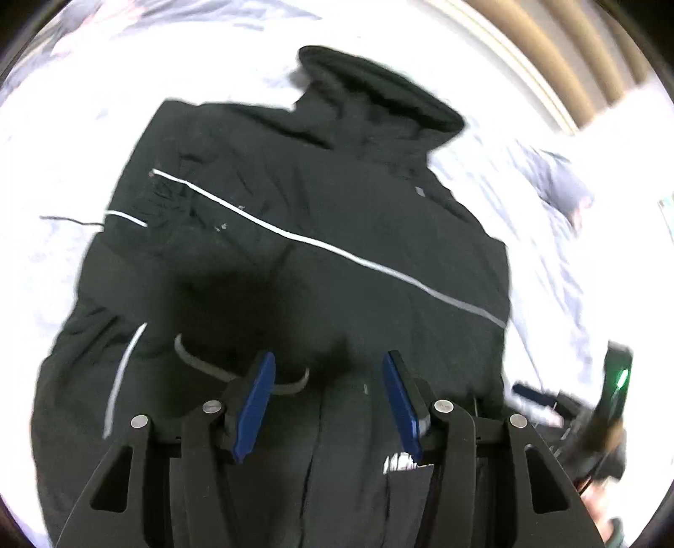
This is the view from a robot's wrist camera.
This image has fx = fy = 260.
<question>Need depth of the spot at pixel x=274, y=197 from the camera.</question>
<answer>231 mm</answer>
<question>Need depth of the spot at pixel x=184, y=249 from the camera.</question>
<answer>179 mm</answer>
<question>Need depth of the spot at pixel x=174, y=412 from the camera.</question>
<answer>146 mm</answer>
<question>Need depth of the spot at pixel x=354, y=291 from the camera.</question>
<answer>240 mm</answer>
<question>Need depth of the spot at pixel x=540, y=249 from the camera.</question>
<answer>496 mm</answer>
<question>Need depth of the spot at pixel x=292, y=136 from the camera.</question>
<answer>267 mm</answer>
